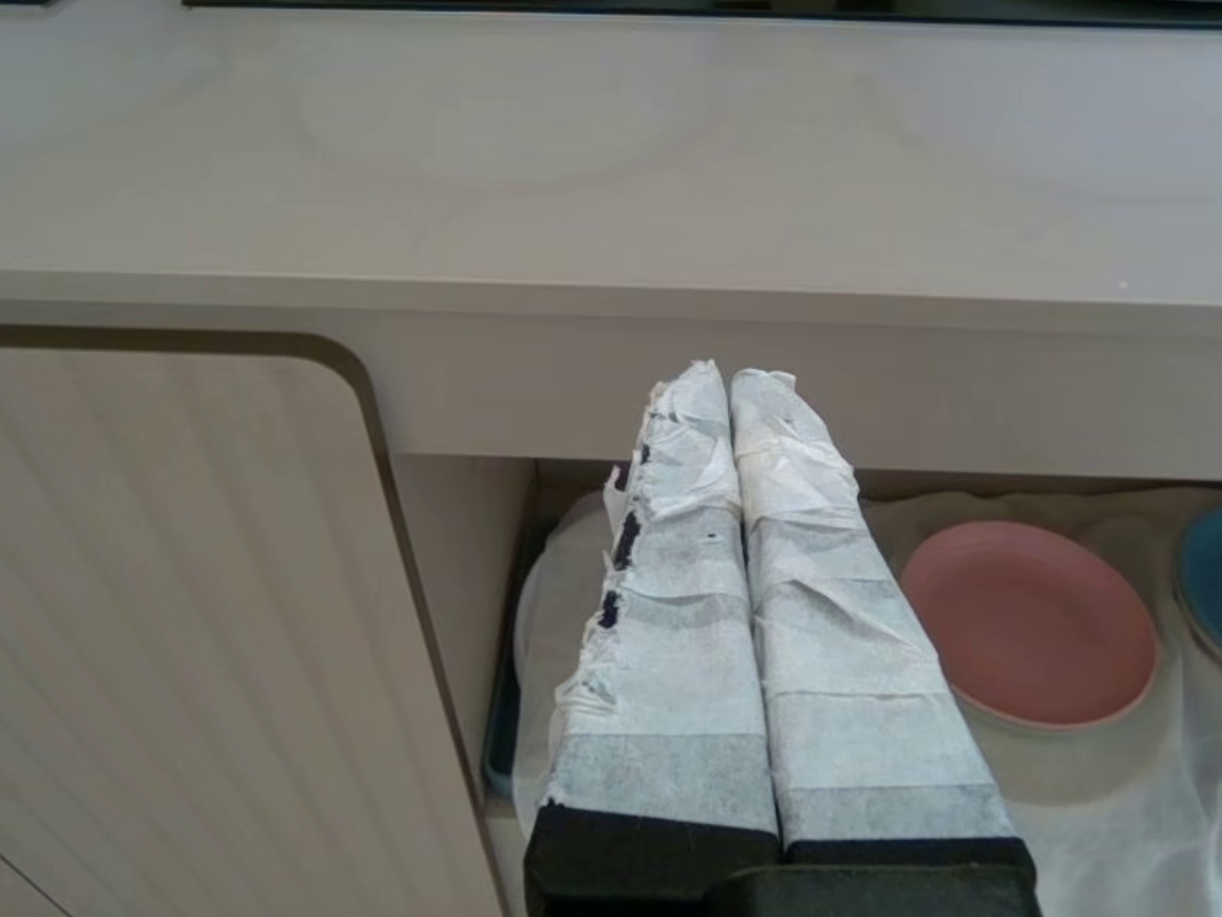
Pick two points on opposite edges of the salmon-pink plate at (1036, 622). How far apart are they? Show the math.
Real span ≈ 18.2 cm
Edge pixels: (984, 521), (1089, 723)
Span in pixels = sqrt((1089 - 984)^2 + (723 - 521)^2) = 228 px
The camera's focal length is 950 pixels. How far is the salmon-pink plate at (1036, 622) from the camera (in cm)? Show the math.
Depth = focal length * real span / span in pixels = 950 * 18.2 / 228 = 75.8 cm
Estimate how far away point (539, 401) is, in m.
0.411
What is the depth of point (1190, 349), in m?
0.373
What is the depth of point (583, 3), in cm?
55.4
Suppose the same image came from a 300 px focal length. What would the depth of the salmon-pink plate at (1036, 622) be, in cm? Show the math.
Depth = focal length * real span / span in pixels = 300 * 18.2 / 228 = 23.9 cm
